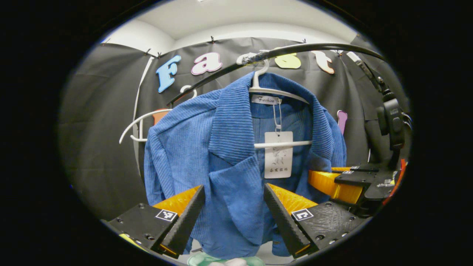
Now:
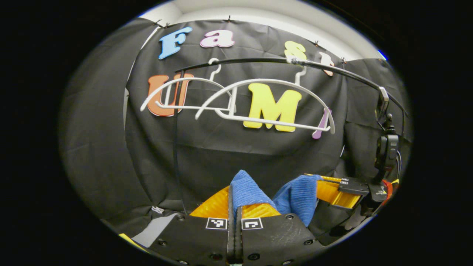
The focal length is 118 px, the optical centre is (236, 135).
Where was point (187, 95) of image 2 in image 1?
hidden
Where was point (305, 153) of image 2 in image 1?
hidden
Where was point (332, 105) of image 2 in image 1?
[346, 106]
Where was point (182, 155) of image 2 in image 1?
hidden
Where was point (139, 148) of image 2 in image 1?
hidden
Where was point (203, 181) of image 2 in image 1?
hidden
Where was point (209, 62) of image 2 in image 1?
[182, 90]
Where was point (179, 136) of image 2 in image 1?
hidden
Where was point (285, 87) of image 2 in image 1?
hidden
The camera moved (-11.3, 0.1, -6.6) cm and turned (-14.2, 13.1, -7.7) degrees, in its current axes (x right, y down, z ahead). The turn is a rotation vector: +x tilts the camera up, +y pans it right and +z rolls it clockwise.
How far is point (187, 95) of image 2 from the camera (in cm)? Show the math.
Same point in image 1: hidden, so can't triangulate
Depth by eye ≈ 56.1 cm
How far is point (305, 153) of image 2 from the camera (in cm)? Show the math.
Same point in image 1: hidden, so can't triangulate
Depth by eye ≈ 70.9 cm
